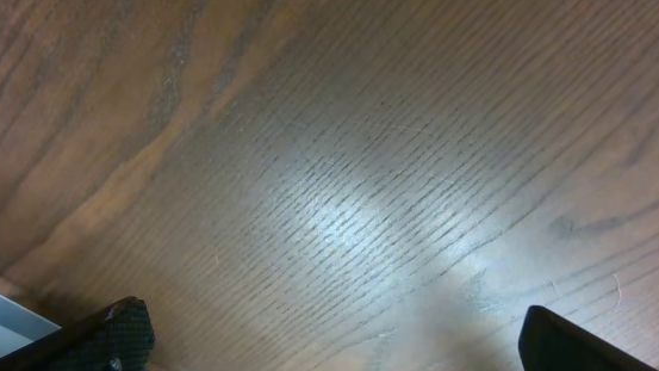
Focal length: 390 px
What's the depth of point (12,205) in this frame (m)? About 0.205 metres.
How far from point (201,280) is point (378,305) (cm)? Estimated: 11.2 centimetres.
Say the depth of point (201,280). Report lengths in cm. I'd estimate 23.3 centimetres.
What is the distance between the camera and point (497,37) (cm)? I'd say 18.1 centimetres.
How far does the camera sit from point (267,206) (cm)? Looks like 21.3 centimetres.
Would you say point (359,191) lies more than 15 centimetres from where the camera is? yes
